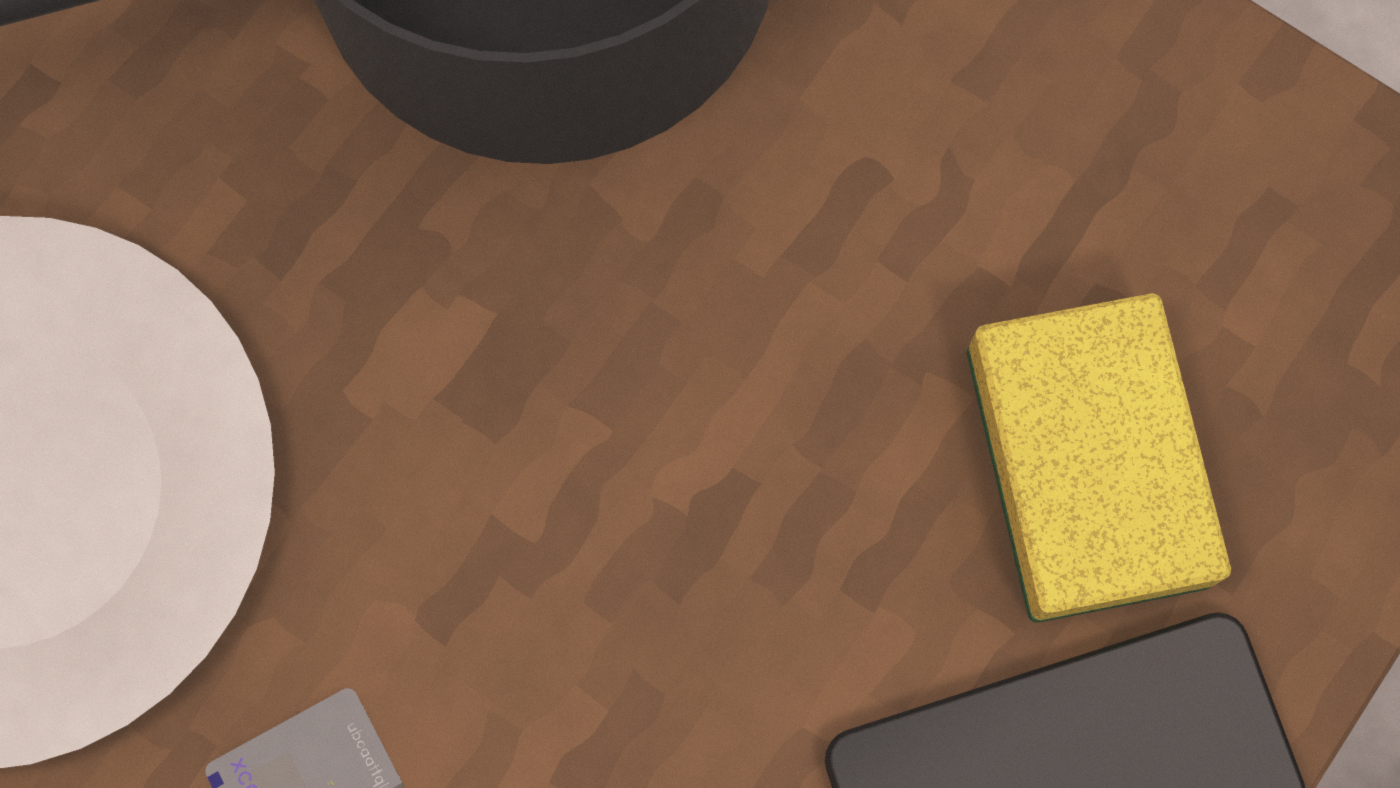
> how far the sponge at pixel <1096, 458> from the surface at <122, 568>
Approximately 31.9 centimeters.
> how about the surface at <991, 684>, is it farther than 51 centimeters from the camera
yes
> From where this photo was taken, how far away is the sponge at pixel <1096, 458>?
The sponge at pixel <1096, 458> sits about 65.8 centimeters away.
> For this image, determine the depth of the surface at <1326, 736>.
About 66.3 centimeters.
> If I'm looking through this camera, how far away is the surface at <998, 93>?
71.7 centimeters, roughly.
